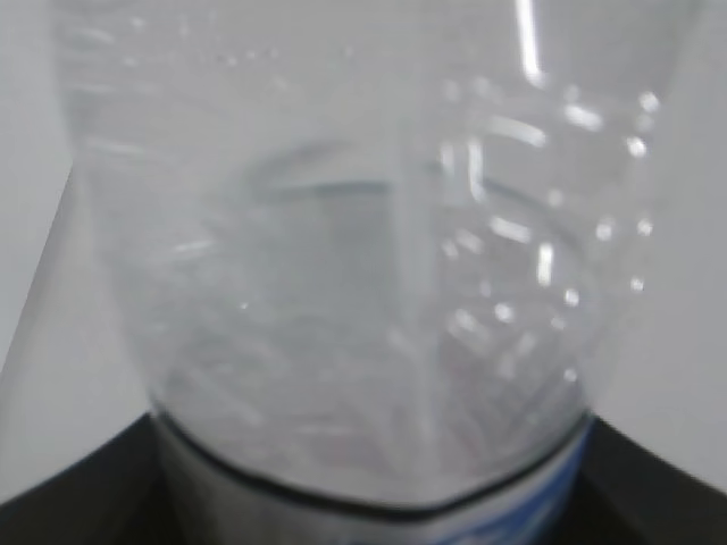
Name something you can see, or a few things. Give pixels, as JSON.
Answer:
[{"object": "clear bottle", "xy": [364, 283]}]

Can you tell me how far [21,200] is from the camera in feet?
1.56

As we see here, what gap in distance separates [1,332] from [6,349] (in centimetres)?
1.6

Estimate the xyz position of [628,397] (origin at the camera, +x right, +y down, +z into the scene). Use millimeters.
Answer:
(141, 78, 301)

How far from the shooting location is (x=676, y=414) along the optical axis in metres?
0.29

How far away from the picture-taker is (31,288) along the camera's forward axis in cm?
46.3

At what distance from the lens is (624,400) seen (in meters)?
0.30

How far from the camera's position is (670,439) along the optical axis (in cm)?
28.2

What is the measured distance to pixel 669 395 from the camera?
0.981 ft

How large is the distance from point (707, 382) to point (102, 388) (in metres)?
0.39

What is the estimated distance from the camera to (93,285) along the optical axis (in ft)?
1.50

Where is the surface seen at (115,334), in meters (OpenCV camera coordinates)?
(-0.194, 0.063, 0.435)

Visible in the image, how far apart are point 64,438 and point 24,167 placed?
0.23 m

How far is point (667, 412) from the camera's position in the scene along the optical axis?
293mm
